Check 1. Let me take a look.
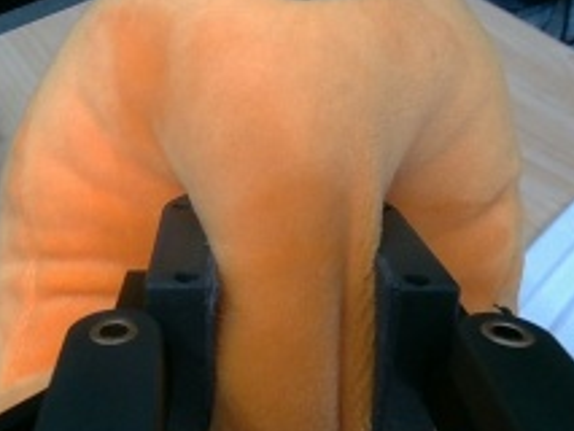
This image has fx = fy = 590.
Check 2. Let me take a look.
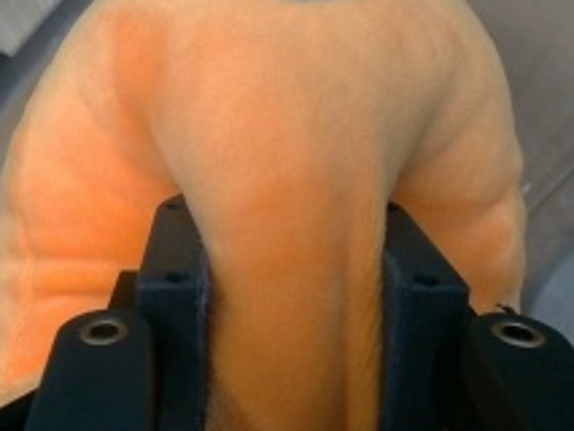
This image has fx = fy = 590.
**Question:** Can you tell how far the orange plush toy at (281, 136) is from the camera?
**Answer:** 8.5 cm.

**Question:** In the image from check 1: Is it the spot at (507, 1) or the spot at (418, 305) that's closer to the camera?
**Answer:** The spot at (418, 305).

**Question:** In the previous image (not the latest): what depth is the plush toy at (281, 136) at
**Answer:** 8.1 cm.

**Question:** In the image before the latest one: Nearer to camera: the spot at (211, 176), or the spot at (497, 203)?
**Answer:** The spot at (211, 176).

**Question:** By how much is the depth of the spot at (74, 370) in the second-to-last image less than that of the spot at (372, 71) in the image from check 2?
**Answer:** 3.0 cm.

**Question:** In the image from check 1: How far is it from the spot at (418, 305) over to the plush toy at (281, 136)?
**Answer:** 2.9 cm.

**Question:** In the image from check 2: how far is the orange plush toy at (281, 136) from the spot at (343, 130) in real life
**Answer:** 0.9 cm.

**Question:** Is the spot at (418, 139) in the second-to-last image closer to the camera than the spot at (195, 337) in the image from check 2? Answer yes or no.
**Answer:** No.

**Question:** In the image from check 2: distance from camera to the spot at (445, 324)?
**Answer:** 8.2 cm.

